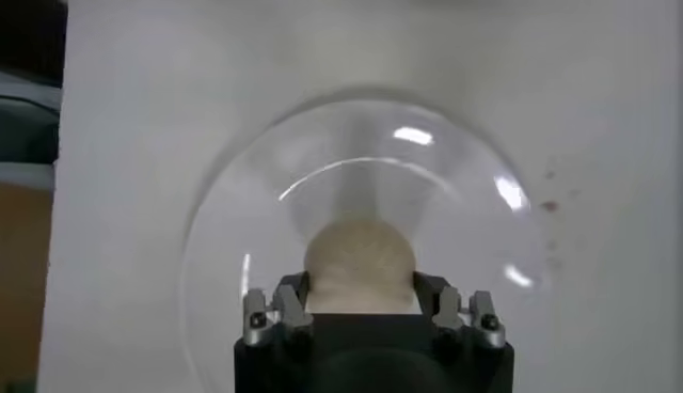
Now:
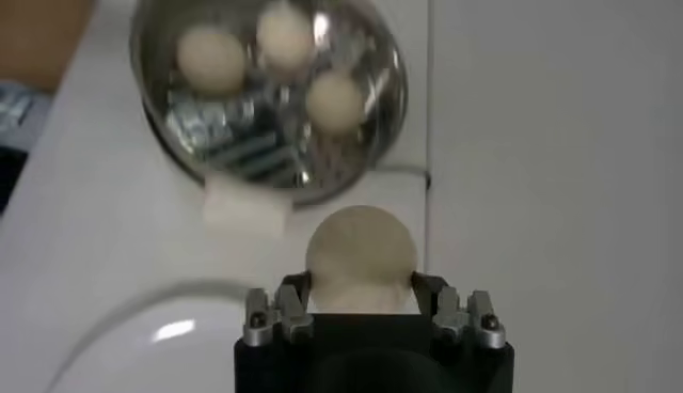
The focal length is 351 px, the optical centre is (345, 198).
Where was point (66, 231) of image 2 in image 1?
[166, 55]
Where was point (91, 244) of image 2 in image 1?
[201, 72]
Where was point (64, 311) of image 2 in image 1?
[188, 165]
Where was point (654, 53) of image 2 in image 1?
out of view
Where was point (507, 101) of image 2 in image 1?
out of view
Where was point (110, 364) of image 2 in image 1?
[259, 233]
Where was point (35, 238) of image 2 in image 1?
[130, 67]
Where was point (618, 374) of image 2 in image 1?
out of view
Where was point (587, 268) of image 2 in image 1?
out of view
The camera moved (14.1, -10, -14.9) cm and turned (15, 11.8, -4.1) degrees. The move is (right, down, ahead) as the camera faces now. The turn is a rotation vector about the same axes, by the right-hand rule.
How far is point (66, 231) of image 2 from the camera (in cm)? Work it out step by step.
Match in image 1: (166, 55)
Lens distortion: small
Without the rotation = (166, 55) rotated by (-15, -11.8, 4.1) degrees = (91, 127)
Parallax in y = 127 - 231 = -104 px
Pixels from centre = 127 - 198 = -71 px
Depth = (focal length * move down - pixels from centre * move ahead) / parallax = (351 * (-10) - (-71) * (-14.9)) / (-104) = (-3510 - 1057.9) / (-104) = -4567.9 / (-104) = 43.9 cm
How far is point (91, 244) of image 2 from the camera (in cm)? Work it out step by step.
Match in image 1: (201, 72)
Lens distortion: small
Without the rotation = (201, 72) rotated by (-15, -11.8, 4.1) degrees = (127, 148)
Parallax in y = 148 - 244 = -96 px
Pixels from centre = 148 - 198 = -50 px
Depth = (focal length * move down - pixels from centre * move ahead) / parallax = (351 * (-10) - (-50) * (-14.9)) / (-96) = (-3510 - 745) / (-96) = -4255 / (-96) = 44.3 cm
